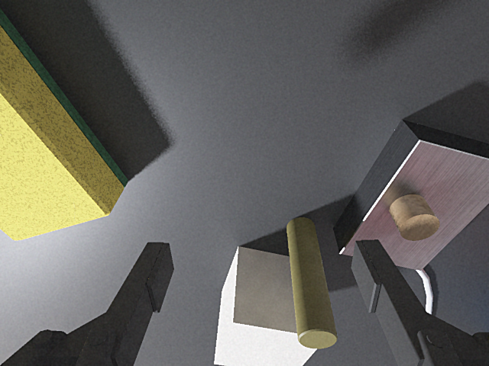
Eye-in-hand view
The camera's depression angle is 53°.
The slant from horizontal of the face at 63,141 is 90°.
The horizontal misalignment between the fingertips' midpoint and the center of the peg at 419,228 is 7.9 centimeters.
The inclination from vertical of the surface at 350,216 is 0°.
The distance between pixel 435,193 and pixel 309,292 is 8.2 centimeters.
